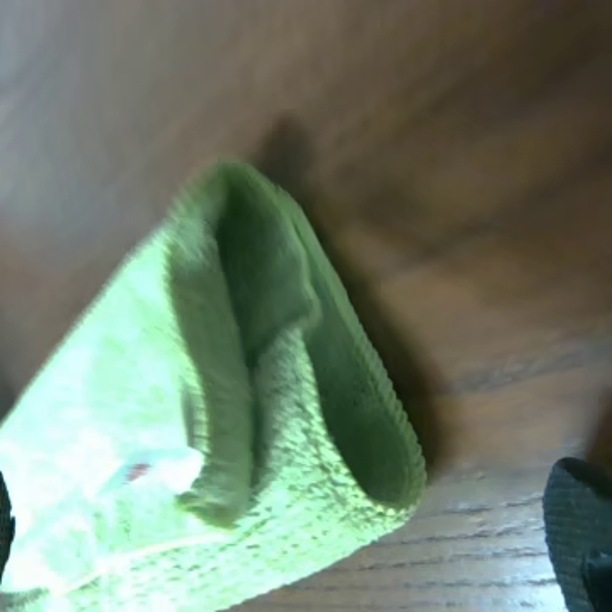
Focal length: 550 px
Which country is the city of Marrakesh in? Morocco
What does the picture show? A folded light green cloth lies on a brown wooden surface, with dark gripper tips at the edges of the view.
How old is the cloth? I can't tell the cloth's age from the photo.
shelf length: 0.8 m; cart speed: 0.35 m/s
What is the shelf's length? The shelf's length is given as 0.8 m.
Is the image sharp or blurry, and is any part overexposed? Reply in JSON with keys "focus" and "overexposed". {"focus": "blurry", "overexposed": true}
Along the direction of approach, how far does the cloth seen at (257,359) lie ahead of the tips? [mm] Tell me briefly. About 45 millimeters, forward only.
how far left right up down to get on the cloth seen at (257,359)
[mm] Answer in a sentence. The offset is 2 millimeters left and 3 millimeters up.
